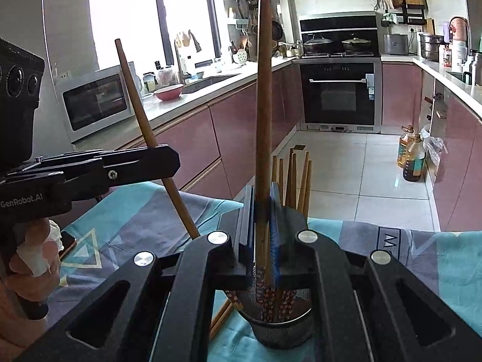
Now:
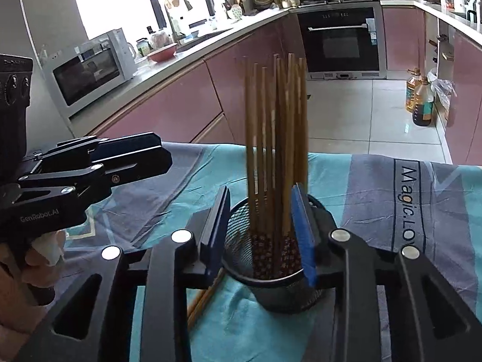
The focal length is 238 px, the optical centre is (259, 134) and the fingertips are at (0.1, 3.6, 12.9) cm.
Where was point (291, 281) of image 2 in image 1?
[288, 325]
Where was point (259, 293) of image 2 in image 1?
[258, 331]
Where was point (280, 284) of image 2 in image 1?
[279, 327]
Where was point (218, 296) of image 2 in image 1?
[223, 332]
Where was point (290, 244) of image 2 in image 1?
[290, 296]
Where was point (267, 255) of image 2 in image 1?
[269, 303]
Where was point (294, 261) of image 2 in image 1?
[291, 309]
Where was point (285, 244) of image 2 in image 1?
[286, 296]
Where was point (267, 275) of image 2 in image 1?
[268, 318]
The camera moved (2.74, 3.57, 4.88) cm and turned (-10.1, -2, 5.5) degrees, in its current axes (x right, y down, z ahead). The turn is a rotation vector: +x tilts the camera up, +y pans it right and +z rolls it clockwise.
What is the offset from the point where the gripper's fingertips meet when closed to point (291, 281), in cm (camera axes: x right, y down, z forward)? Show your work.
Same point in image 1: (288, 325)
Lens distortion: too large to triangulate
Estimated depth ≈ 12.5 cm
Right of the camera ≈ 1.9 cm
Down from the camera ≈ 9.0 cm
Offset = (right, down, depth) - fingertips = (1.9, 9.0, 12.5) - (0.1, 3.6, 12.9) = (1.8, 5.4, -0.4) cm
Between the fingers? no
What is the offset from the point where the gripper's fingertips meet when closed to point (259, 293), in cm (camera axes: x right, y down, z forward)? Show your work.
Same point in image 1: (258, 331)
Lens distortion: too large to triangulate
Estimated depth ≈ 16.0 cm
Right of the camera ≈ 0.0 cm
Down from the camera ≈ 12.8 cm
Offset = (right, down, depth) - fingertips = (0.0, 12.8, 16.0) - (0.1, 3.6, 12.9) = (-0.1, 9.2, 3.1) cm
Between the fingers? no
